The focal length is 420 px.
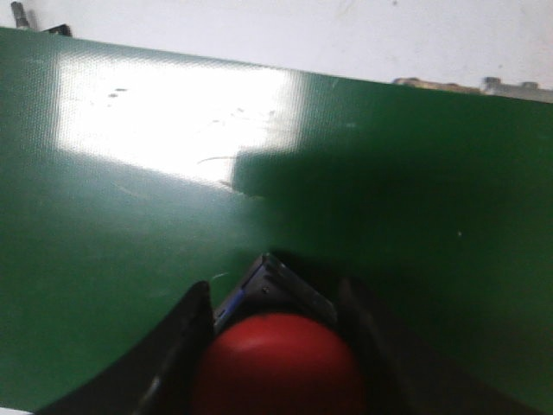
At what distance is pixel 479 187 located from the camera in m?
0.167

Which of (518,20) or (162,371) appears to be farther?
(518,20)

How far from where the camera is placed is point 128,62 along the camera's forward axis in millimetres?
166

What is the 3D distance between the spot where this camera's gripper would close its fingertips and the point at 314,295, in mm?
45

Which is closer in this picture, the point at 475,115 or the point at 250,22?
the point at 475,115

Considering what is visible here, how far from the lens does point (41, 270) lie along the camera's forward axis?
17.1 cm

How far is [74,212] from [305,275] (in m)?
0.095

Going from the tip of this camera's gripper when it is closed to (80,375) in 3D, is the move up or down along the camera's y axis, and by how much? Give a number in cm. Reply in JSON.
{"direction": "down", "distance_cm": 4.0}

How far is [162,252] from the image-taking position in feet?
0.559

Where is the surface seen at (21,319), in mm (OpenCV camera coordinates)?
(-101, 49, 173)

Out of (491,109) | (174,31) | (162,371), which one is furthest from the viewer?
(174,31)

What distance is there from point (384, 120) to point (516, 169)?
0.178 feet

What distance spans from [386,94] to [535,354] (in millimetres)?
118

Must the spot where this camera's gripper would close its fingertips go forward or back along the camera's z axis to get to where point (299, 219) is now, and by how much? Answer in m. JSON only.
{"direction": "forward", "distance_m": 0.052}

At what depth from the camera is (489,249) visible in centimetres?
16.8

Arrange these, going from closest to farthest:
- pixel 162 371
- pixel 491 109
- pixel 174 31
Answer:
1. pixel 162 371
2. pixel 491 109
3. pixel 174 31

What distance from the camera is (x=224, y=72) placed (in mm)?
166

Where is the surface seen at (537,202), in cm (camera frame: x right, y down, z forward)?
(10.3, 0.2, 16.7)

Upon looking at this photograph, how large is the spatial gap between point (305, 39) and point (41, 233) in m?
0.158

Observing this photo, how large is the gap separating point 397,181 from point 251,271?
68mm

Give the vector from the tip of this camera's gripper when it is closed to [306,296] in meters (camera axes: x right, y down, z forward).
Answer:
(0.008, 0.002, 0.030)

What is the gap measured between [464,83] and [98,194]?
0.189 meters

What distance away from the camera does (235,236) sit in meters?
0.170

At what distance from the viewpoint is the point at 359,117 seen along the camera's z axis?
0.545ft

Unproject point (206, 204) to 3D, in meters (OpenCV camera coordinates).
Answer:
(-0.027, 0.003, 0.169)

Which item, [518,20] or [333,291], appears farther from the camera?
[518,20]

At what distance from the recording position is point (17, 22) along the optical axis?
8.67 inches
